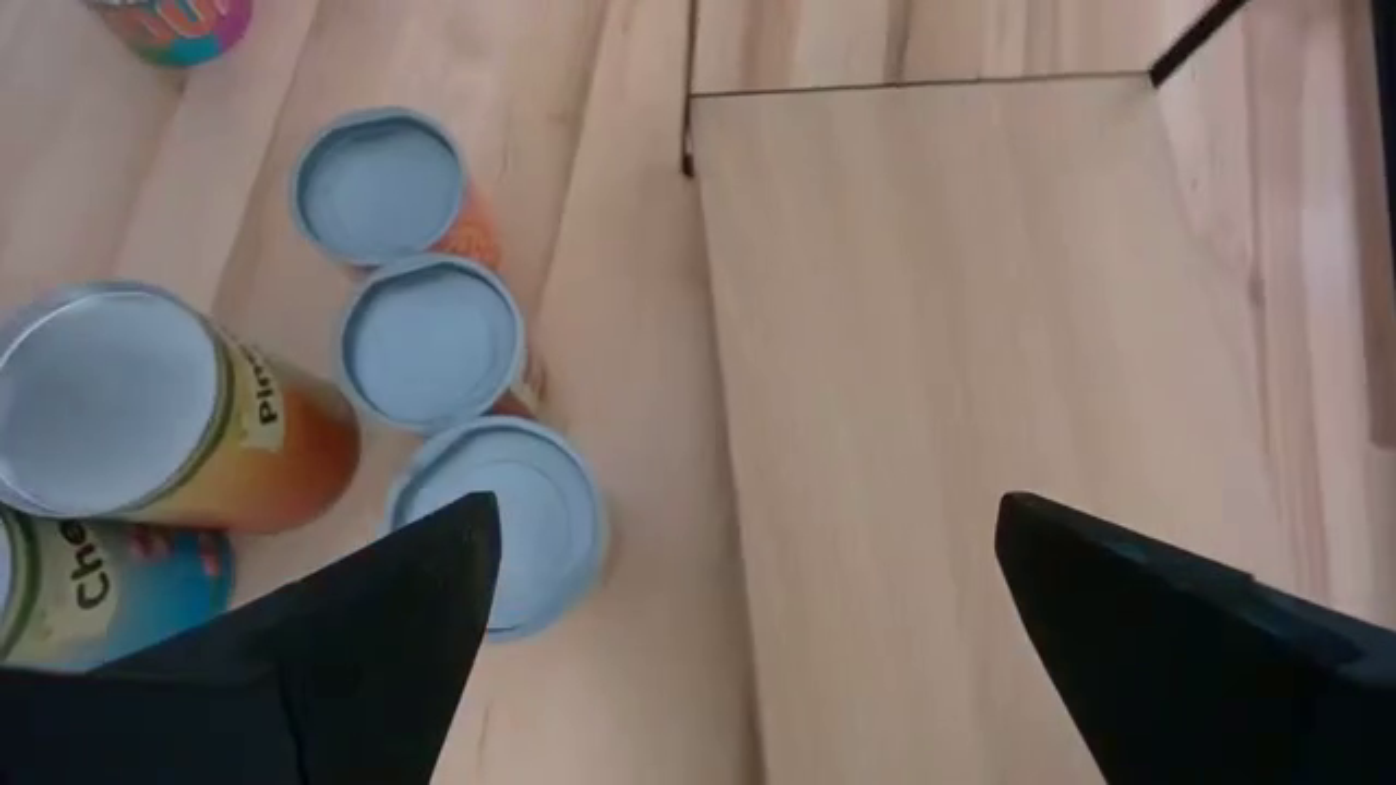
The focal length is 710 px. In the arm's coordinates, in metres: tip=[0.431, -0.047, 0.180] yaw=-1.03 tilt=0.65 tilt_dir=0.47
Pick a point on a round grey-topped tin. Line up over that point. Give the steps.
Round grey-topped tin: pixel (502, 456)
Where the gripper would land: (696, 573)
Error right in the picture ≈ -0.062 m
Error up in the picture ≈ 0.030 m
Picture right, in the arm's axes = (cos(yaw), sin(yaw)) = (cos(-1.03), sin(-1.03)) = (0.515, -0.857)
Picture up, in the arm's axes = (-sin(yaw), cos(yaw)) = (0.857, 0.515)
Move = error right * picture right + error up * picture up = -0.062 * (0.515, -0.857) + 0.030 * (0.857, 0.515) = (-0.006, 0.069) m
New position = tip + move = (0.431, -0.047) + (-0.006, 0.069) = (0.425, 0.022) m
Length of the move = sqrt((-0.006)^2 + 0.069^2) = 0.069 m
Lined up before the move (within 0.02 m)? 0.069 >= 0.02, so no
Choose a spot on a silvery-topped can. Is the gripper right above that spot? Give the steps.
Silvery-topped can: pixel (177, 31)
Where the gripper would land: (696, 573)
Error right in the picture ≈ -0.231 m
Error up in the picture ≈ 0.231 m
Picture right, in the arm's axes = (cos(yaw), sin(yaw)) = (cos(-1.03), sin(-1.03)) = (0.515, -0.857)
Picture up, in the arm's axes = (-sin(yaw), cos(yaw)) = (0.857, 0.515)
Move = error right * picture right + error up * picture up = -0.231 * (0.515, -0.857) + 0.231 * (0.857, 0.515) = (0.079, 0.317) m
New position = tip + move = (0.431, -0.047) + (0.079, 0.317) = (0.510, 0.270) m
Length of the move = sqrt(0.079^2 + 0.317^2) = 0.327 m
Lined up (within 0.02 m)? 0.327 >= 0.02, so no
